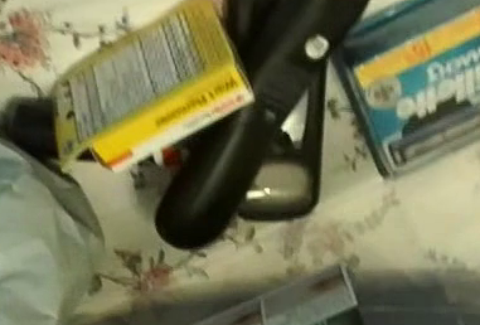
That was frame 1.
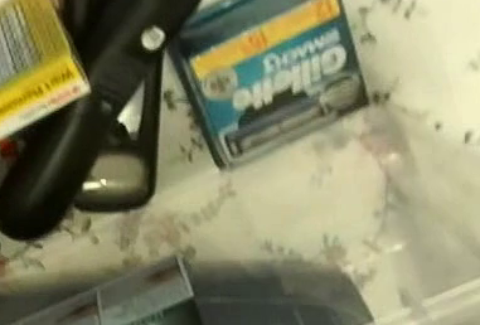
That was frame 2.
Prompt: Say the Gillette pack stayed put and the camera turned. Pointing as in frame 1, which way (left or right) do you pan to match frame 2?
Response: Right.

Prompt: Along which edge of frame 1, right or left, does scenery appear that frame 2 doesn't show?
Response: Left.

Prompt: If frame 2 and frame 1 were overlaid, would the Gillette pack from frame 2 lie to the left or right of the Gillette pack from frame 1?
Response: Left.

